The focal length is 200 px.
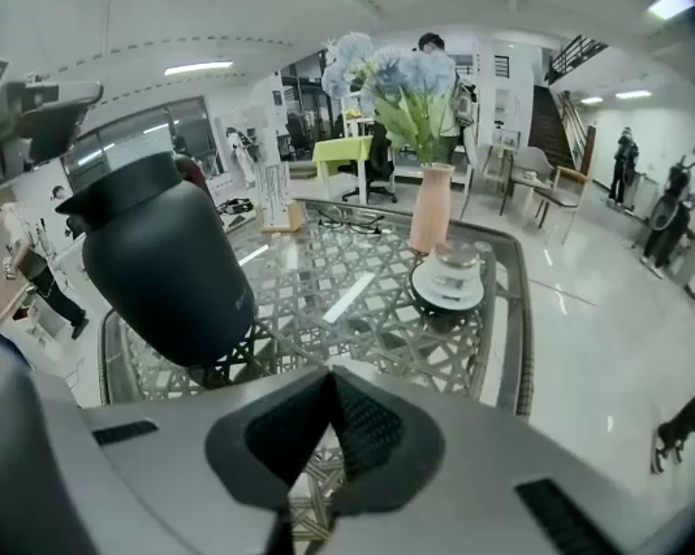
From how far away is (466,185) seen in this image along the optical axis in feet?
7.59

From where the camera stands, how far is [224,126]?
3.43 meters

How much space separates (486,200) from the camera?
2.20 metres

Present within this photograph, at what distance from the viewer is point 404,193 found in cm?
251.3

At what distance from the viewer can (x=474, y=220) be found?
1798 mm

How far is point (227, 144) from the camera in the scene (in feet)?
12.37

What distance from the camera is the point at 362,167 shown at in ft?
5.87

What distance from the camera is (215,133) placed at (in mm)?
3642

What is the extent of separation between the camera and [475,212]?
6.329ft

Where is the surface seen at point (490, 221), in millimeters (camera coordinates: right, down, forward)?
(1463, -558, 1755)
